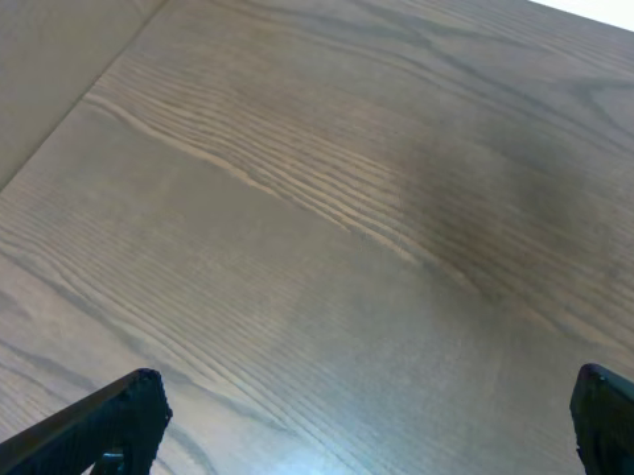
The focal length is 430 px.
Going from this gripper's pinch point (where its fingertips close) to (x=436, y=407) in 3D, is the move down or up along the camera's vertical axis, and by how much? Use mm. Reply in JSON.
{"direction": "down", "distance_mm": 109}

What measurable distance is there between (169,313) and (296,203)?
0.532 feet

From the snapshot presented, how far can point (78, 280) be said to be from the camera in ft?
1.499

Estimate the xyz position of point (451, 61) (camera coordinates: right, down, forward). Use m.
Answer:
(0.151, -0.199, 0.469)

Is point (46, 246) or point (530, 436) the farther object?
point (46, 246)

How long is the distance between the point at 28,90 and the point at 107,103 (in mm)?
76

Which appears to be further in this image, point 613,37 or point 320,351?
point 613,37

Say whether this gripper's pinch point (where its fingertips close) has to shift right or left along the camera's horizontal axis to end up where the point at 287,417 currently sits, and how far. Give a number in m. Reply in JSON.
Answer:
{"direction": "left", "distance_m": 0.033}

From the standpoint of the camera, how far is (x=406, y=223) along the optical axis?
41.3cm

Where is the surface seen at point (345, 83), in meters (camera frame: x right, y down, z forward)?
(0.033, -0.174, 0.484)

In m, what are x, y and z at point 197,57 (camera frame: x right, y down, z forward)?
(-0.144, -0.220, 0.536)

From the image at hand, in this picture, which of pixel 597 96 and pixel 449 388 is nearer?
pixel 449 388

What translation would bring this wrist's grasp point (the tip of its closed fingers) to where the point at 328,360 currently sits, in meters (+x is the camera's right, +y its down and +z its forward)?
(0.002, 0.076, 0.288)

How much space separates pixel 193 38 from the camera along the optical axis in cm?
54.9

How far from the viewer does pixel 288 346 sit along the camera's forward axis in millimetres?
394

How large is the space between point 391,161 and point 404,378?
0.701 ft

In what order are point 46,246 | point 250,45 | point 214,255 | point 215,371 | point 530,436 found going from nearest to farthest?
1. point 530,436
2. point 215,371
3. point 214,255
4. point 46,246
5. point 250,45

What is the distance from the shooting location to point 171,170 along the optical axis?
48.4 cm

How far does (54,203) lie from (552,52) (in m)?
0.575

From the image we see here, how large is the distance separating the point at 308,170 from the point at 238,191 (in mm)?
77

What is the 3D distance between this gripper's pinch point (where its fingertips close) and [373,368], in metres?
0.293

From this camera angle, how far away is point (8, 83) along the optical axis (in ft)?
1.579

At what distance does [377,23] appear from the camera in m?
0.507

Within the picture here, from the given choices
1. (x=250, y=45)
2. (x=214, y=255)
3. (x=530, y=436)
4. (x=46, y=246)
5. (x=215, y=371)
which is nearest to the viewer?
(x=530, y=436)

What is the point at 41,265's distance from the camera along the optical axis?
47.1 cm

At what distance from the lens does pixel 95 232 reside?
0.473 m

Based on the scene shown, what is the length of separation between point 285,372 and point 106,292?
20.2 centimetres
